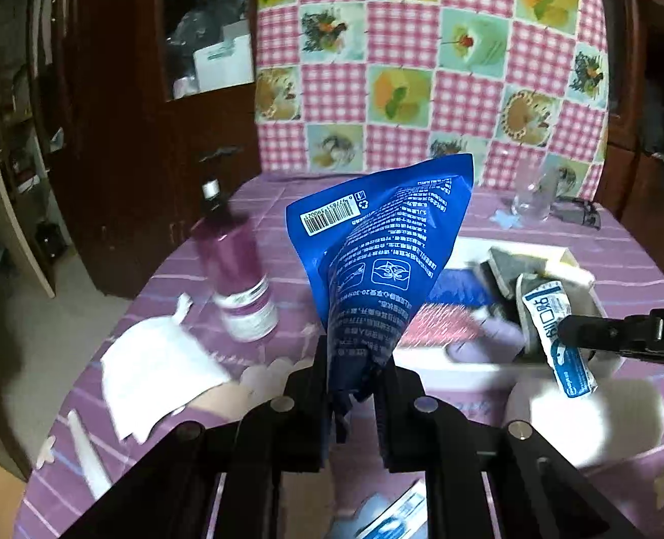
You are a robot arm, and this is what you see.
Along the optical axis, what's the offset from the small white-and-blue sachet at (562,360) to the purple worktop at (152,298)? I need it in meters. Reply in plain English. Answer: Around 0.239 m deeper.
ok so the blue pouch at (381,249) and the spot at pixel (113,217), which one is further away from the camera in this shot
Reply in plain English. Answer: I think the spot at pixel (113,217).
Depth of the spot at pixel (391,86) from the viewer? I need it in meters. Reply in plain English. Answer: It's about 0.489 m away.
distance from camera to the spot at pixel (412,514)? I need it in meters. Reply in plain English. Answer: Maybe 0.164 m.
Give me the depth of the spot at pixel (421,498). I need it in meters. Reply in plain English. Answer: I'd estimate 0.172 m.
